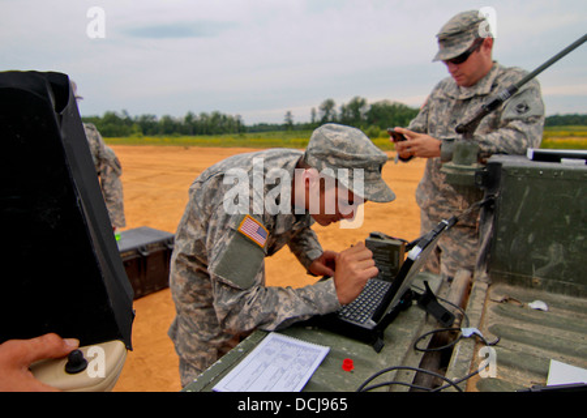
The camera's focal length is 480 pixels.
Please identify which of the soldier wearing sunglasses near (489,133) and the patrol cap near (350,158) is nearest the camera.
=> the patrol cap
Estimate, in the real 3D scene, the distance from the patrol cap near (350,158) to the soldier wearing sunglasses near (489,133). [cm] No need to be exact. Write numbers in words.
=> ninety-three centimetres
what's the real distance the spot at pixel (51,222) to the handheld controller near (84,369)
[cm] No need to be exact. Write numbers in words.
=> twenty centimetres
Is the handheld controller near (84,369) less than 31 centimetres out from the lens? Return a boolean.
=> false
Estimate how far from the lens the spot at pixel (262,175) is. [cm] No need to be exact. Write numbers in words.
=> one hundred twenty-four centimetres
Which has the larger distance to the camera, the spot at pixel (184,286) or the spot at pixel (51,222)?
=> the spot at pixel (184,286)
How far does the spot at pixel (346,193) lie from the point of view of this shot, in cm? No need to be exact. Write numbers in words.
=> one hundred twenty-two centimetres
